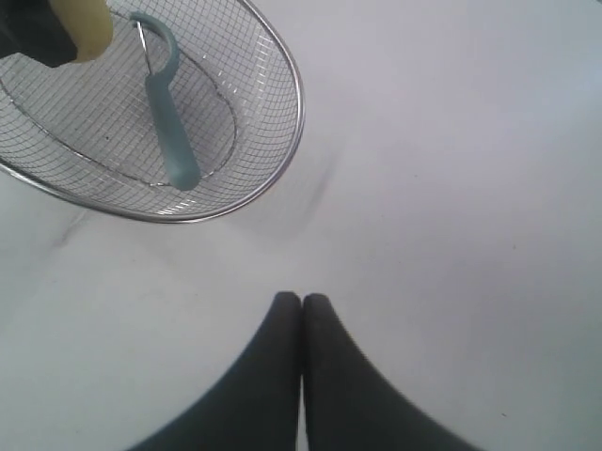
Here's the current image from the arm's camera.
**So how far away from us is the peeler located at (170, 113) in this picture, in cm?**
38.0 centimetres

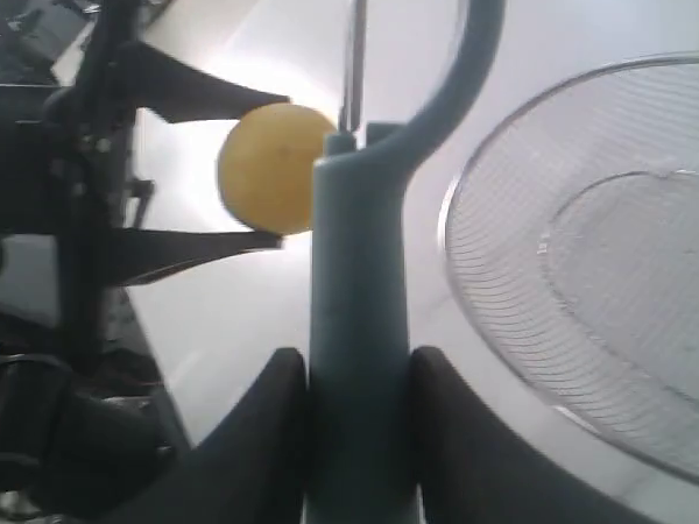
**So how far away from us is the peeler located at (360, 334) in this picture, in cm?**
10.4 centimetres

